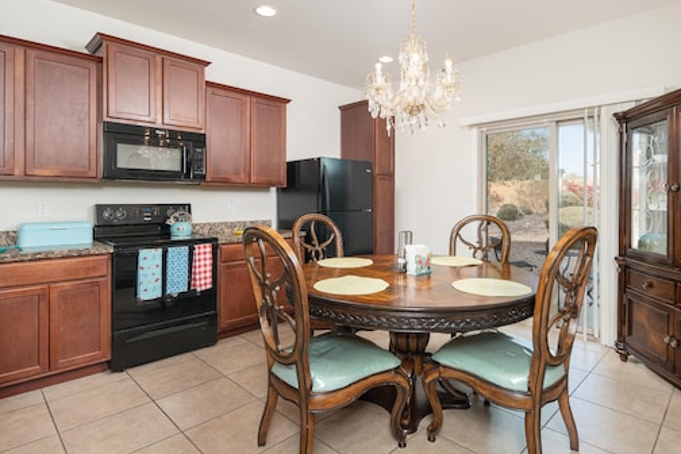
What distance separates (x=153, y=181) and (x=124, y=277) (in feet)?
2.78

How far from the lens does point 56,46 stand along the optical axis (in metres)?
2.94

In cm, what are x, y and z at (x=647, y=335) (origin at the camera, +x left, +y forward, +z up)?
(-208, 251, -74)

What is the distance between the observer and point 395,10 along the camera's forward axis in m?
3.06

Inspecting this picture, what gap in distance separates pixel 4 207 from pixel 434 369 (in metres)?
3.06

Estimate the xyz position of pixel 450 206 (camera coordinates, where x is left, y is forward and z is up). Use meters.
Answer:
(-1.21, 4.24, 0.22)

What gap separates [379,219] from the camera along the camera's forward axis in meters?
4.42

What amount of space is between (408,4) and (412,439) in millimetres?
2913

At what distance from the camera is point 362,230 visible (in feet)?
13.7

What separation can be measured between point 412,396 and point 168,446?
4.00 feet

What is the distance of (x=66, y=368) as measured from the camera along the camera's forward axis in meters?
2.65

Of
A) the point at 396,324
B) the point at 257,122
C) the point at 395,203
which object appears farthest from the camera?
the point at 395,203

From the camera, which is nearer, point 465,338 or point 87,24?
point 465,338

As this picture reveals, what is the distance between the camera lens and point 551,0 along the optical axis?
112 inches

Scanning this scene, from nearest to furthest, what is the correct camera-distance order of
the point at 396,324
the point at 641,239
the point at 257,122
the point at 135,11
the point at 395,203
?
the point at 396,324 → the point at 641,239 → the point at 135,11 → the point at 257,122 → the point at 395,203

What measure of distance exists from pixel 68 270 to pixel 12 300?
311mm

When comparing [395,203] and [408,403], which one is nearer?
[408,403]

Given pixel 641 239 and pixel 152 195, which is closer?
pixel 641 239

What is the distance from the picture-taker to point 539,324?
1.48m

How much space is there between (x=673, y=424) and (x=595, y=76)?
105 inches

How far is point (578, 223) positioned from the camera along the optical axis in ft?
11.1

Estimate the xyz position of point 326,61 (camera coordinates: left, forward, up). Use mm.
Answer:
(133, 4141, 1691)

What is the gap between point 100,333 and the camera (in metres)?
2.76
